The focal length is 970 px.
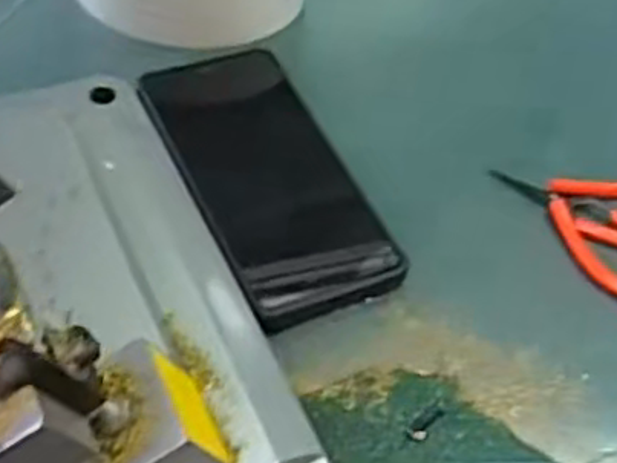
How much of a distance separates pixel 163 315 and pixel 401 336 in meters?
0.108

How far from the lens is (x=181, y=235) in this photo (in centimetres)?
43.2

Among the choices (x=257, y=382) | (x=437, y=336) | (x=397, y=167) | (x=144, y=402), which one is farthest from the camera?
(x=397, y=167)

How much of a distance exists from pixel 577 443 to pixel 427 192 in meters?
0.146

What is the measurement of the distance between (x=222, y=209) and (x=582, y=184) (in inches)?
7.01

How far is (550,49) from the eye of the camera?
0.572 m

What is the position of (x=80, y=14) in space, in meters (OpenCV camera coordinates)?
(-0.132, -0.125, 0.562)

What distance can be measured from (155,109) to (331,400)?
18.4 centimetres

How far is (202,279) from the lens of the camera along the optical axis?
0.418 metres

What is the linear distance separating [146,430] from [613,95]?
35.4 centimetres

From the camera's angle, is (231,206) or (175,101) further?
(175,101)

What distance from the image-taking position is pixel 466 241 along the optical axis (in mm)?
469

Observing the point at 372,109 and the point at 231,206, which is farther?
the point at 372,109

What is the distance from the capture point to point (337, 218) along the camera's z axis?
463 mm

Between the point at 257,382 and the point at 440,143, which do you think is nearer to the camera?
the point at 257,382

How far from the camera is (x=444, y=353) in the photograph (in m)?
0.429

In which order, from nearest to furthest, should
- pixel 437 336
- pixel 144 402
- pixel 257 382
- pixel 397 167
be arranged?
pixel 144 402 → pixel 257 382 → pixel 437 336 → pixel 397 167

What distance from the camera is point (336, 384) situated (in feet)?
1.360

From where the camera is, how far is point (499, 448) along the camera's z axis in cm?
40.0

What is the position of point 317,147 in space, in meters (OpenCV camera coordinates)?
(0.005, -0.042, 0.497)

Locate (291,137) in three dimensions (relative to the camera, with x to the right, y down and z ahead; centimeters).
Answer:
(-0.9, -4.8, 50.1)

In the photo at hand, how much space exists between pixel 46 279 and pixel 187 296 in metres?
0.058

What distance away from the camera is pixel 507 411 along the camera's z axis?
16.19 inches
